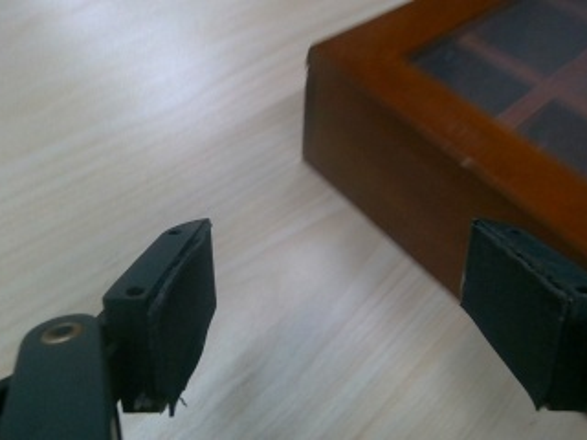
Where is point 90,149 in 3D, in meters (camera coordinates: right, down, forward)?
(-0.104, -0.036, 0.205)

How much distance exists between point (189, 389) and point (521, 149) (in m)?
0.139

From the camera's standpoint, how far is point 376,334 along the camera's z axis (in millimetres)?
153

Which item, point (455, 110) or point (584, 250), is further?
point (455, 110)

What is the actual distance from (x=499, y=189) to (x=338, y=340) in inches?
3.12

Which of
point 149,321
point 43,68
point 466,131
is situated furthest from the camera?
point 43,68

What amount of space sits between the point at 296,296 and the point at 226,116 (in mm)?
110

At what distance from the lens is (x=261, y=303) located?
0.528ft

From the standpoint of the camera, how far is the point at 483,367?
14.6cm

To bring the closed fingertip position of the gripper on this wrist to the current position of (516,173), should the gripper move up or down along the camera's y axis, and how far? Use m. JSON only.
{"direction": "up", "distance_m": 0.022}

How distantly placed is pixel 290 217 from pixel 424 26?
3.87 inches

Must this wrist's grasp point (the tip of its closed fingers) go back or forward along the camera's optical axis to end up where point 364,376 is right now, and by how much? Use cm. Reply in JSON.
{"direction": "forward", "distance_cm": 3.1}

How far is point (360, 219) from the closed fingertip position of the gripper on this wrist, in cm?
7.3

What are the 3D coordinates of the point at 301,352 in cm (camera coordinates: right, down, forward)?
(0.3, 5.0, 15.0)

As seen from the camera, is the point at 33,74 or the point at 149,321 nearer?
the point at 149,321

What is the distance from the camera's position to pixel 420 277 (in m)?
0.167

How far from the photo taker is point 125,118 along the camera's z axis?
216 mm

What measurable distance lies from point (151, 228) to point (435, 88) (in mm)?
131

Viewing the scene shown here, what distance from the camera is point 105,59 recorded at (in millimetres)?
244

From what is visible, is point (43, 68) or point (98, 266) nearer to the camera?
point (98, 266)

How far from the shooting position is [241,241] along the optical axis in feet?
0.581

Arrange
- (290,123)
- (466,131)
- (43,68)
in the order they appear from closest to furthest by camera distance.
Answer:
(466,131), (290,123), (43,68)

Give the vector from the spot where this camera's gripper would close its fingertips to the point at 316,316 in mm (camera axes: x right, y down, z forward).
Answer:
(-3, 31, 45)

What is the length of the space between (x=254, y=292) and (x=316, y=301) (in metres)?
0.026

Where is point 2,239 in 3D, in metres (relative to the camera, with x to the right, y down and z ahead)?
(-0.127, 0.008, 0.175)

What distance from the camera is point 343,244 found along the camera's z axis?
0.176 metres

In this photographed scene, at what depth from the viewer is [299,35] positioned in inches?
10.16
